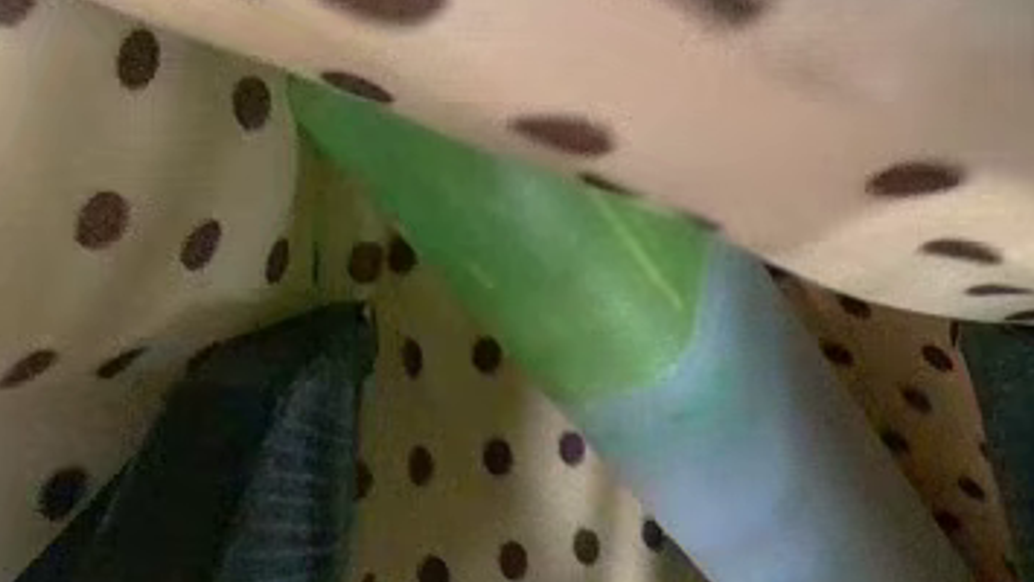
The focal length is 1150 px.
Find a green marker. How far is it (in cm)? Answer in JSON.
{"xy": [674, 417], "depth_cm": 9.4}
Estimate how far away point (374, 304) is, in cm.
10.1
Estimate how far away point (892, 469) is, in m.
0.114
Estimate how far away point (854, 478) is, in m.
0.106
